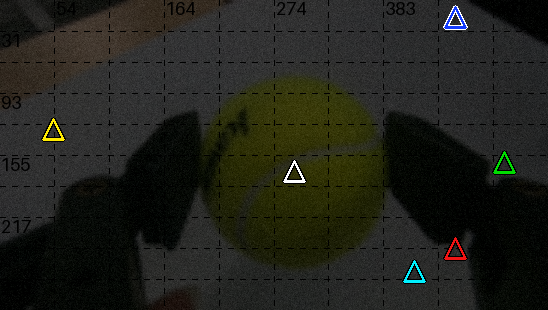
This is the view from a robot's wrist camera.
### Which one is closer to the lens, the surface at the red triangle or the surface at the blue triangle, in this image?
the surface at the red triangle

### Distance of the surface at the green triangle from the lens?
27.3 centimeters

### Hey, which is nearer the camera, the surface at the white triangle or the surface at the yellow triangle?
the surface at the white triangle

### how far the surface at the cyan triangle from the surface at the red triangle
4.4 centimeters

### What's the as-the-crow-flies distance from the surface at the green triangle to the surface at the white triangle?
30.3 centimeters

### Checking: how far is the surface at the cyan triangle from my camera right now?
21.0 centimeters

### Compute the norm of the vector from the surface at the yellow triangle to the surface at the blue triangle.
49.0 centimeters

